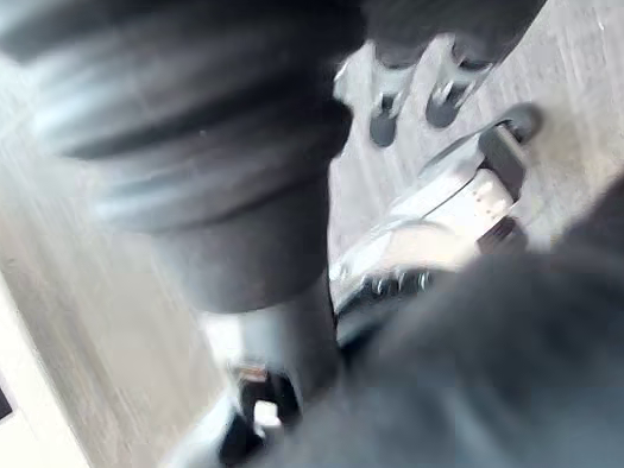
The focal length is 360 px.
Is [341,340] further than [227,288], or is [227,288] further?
[341,340]

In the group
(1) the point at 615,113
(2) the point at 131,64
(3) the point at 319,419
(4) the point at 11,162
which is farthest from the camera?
(4) the point at 11,162

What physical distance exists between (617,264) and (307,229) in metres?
0.07

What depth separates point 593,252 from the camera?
8.7 cm

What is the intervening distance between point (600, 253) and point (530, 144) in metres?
0.44

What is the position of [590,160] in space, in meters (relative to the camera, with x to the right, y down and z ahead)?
(0.332, -0.088, 0.444)

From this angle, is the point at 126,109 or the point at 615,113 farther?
the point at 615,113

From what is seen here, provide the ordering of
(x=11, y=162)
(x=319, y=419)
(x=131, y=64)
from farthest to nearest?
(x=11, y=162), (x=319, y=419), (x=131, y=64)

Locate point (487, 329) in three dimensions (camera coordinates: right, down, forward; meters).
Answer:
(0.036, 0.020, 0.076)

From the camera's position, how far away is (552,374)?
6.7 cm

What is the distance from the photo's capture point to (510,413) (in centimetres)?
6.3

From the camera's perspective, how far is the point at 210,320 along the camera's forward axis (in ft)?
0.21

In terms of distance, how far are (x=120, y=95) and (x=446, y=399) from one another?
7.3 centimetres

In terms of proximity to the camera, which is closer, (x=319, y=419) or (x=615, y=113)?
(x=319, y=419)

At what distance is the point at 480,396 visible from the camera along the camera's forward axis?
0.216 feet

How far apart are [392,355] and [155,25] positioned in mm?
71

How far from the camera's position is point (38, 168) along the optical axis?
2.381ft

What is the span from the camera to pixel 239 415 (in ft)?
0.24

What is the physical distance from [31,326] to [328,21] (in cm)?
118.5

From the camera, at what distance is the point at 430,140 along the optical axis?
49.0 cm

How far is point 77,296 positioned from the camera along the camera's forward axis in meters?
0.82

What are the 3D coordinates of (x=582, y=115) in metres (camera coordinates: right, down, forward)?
(0.316, -0.138, 0.432)

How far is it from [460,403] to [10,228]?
1.07 metres
